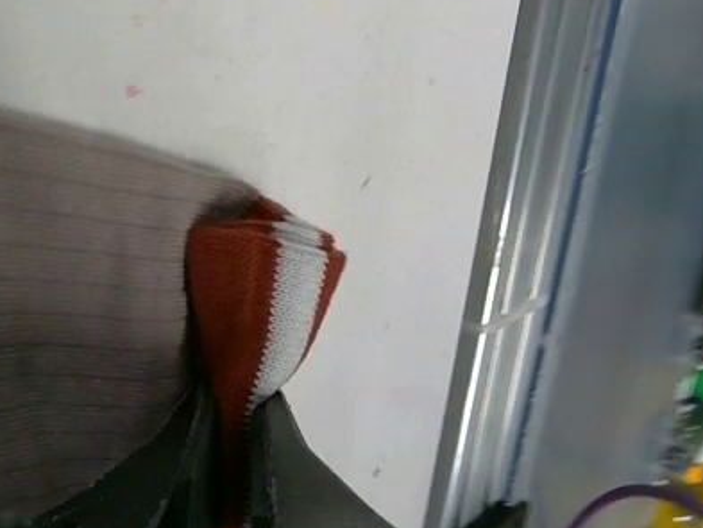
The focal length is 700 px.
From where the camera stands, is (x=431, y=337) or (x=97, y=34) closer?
(x=97, y=34)

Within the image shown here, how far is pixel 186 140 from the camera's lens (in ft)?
0.455

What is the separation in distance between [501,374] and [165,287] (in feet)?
0.656

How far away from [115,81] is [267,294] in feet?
0.156

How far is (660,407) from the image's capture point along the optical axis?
0.659 meters

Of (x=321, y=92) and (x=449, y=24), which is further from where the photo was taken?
(x=449, y=24)

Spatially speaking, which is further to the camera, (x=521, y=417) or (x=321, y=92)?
(x=521, y=417)

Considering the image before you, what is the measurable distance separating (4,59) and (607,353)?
1.336 ft

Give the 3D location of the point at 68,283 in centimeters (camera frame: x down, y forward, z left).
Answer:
(0.3, 12.1, 5.1)

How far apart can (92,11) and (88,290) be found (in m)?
0.048

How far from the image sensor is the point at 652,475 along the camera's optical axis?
714mm

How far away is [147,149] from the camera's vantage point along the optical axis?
131mm

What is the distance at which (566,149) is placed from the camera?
0.303 metres

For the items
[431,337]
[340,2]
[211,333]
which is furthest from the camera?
[431,337]

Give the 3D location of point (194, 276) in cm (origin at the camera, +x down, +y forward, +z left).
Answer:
(0.3, 14.3, 3.3)

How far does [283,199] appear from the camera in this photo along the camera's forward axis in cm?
16.7

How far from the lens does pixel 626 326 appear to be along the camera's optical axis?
0.471 metres

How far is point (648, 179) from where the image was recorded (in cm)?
42.7

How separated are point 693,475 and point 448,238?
1.215 meters

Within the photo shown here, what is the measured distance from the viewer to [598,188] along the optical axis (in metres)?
0.351

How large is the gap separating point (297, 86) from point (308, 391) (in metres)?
0.082

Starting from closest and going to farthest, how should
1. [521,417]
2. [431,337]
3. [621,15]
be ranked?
[431,337]
[621,15]
[521,417]

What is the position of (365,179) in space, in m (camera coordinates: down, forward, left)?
(-0.022, 0.194, -0.003)
